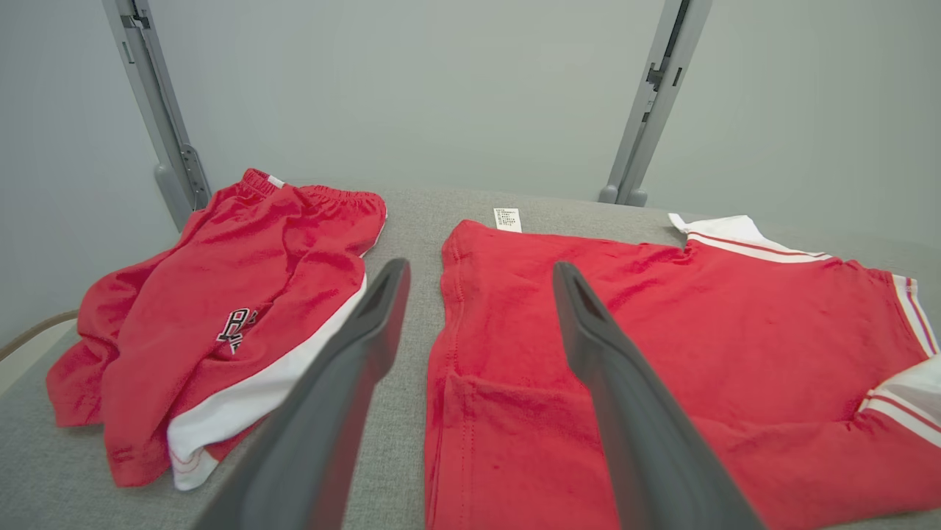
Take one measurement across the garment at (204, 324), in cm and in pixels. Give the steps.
Actual size ≈ 25.3 cm
Edge pixels: (104, 428), (336, 190)
Apparent size = √((336 − 104)² + (428 − 190)²) = 332 px
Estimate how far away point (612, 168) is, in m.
0.810
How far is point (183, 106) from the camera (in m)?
0.756
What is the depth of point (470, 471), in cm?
18.8
